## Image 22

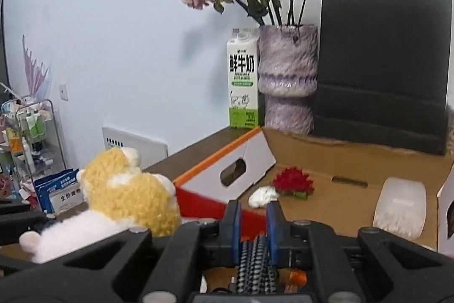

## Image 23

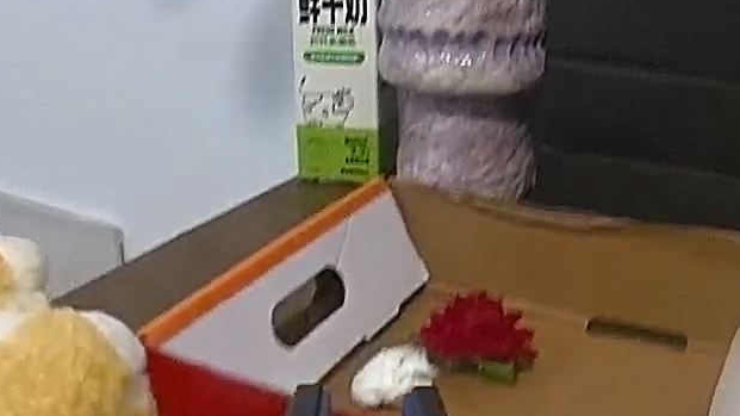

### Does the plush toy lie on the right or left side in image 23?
left

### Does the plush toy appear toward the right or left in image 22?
left

